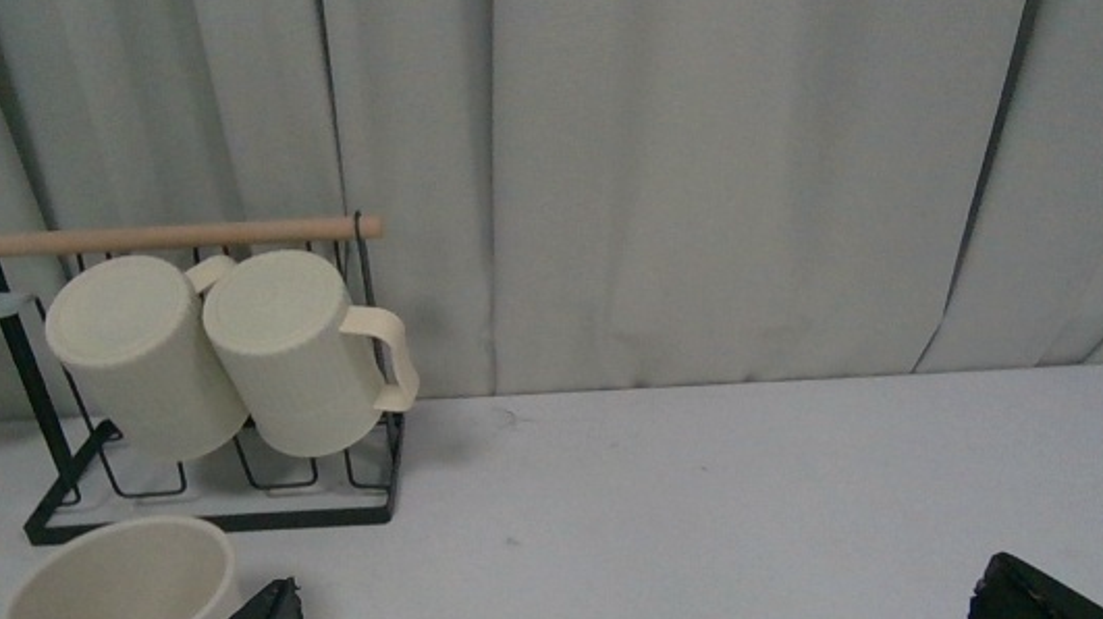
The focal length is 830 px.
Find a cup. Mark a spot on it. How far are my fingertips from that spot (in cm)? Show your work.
Where the fingertips would meet: pixel (601, 584), depth ~ 10.0 cm
Cup: pixel (289, 335), depth ~ 41.5 cm
Ahead = object depth - fingertip depth = 41.5 - 10.0 = 31.5 cm
Right of the fingertips ~ -13.2 cm
Down from the fingertips ~ -5.4 cm
Distance = sqrt(ahead**2 + right**2 + down**2) = sqrt(31.5**2 + (-13.2)**2 + (-5.4)**2) = 34.6 cm
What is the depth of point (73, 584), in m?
0.370
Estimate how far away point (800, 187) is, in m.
0.548
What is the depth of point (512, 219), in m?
0.545
